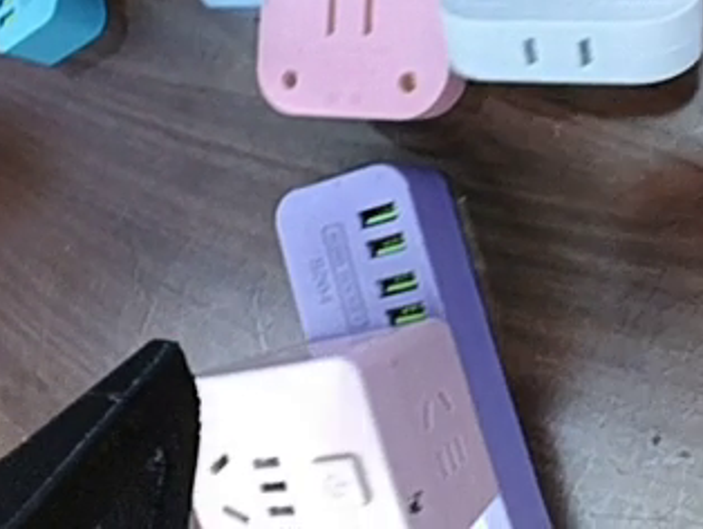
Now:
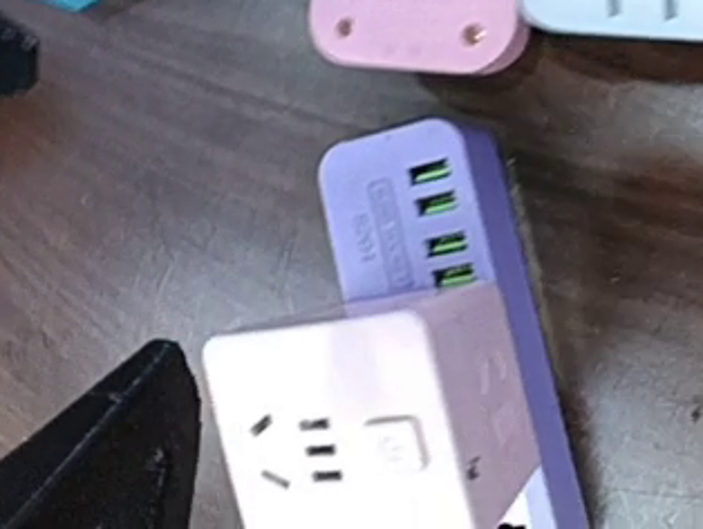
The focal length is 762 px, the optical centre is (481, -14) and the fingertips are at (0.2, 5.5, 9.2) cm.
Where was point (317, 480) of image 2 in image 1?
[272, 514]
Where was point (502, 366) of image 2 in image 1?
[451, 402]
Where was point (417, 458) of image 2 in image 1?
[359, 494]
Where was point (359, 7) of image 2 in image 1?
[302, 59]
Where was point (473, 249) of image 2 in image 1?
[423, 289]
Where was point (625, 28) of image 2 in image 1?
[543, 75]
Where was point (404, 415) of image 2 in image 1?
[346, 453]
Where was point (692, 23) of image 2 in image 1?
[607, 68]
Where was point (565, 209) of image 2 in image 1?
[516, 244]
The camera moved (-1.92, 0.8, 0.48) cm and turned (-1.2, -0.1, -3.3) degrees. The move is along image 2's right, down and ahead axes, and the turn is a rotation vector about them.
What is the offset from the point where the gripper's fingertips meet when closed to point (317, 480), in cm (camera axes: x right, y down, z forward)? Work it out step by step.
Match in image 1: (272, 514)
Lens distortion: too large to triangulate
Estimated depth ≈ 14.2 cm
Right of the camera ≈ -3.6 cm
Down from the camera ≈ 11.0 cm
Offset = (right, down, depth) - fingertips = (-3.6, 11.0, 14.2) - (0.2, 5.5, 9.2) = (-3.8, 5.5, 5.0) cm
Would closing now pinch that exact spot? no
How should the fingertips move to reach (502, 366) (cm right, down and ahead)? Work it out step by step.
Match in image 1: (451, 402)
Lens distortion: too large to triangulate
Estimated depth ≈ 17.8 cm
Right of the camera ≈ 0.6 cm
Down from the camera ≈ 9.7 cm
Offset = (right, down, depth) - fingertips = (0.6, 9.7, 17.8) - (0.2, 5.5, 9.2) = (0.4, 4.2, 8.6) cm
Would closing now pinch that exact spot? no
